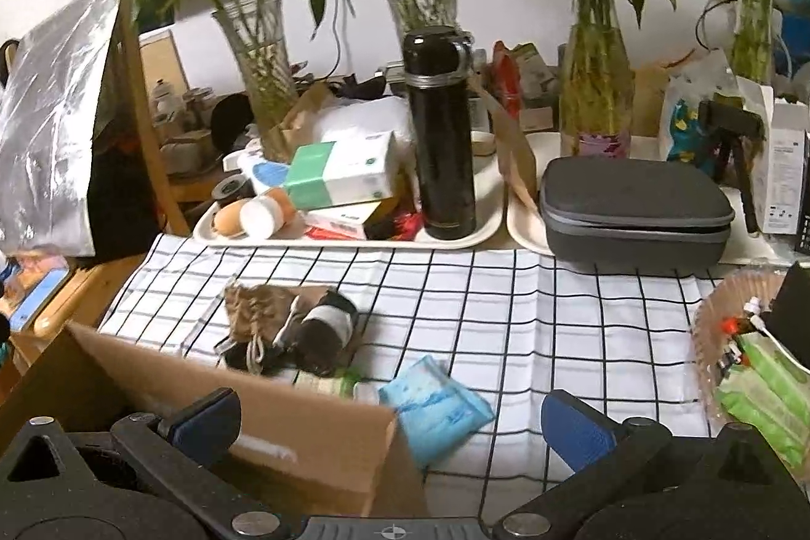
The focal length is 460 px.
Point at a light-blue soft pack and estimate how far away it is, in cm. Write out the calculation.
Pixel: (437, 408)
Opposite edges: (404, 370), (461, 446)
Apparent size = √((461 - 404)² + (446 - 370)²) = 95 px
Actual size ≈ 7.7 cm
Depth = focal length × actual size / apparent size = 460 × 7.7 / 95 = 37.3 cm
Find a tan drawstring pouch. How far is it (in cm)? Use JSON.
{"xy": [255, 310], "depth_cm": 40.4}
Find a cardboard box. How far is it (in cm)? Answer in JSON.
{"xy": [252, 408], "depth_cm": 22.6}
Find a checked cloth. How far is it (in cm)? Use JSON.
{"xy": [523, 322], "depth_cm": 42.6}
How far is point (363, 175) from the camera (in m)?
0.524
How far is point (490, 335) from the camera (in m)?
0.421
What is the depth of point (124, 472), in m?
0.072
